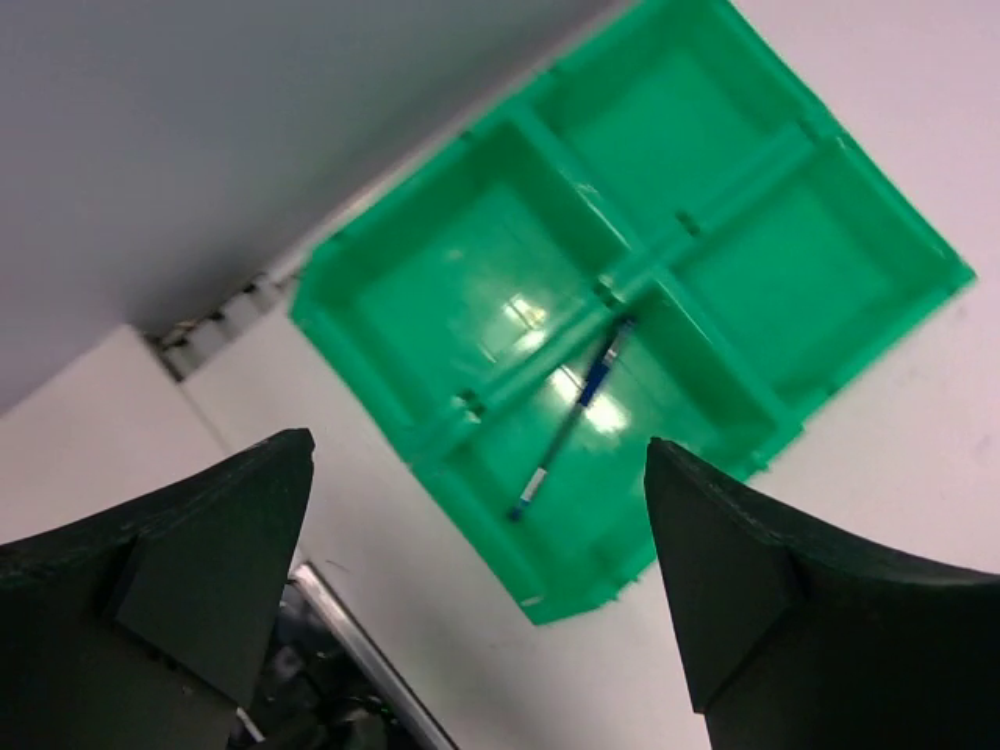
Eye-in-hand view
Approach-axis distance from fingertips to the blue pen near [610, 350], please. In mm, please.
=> roughly 182 mm
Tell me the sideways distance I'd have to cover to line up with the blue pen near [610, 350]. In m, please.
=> right by 0.075 m
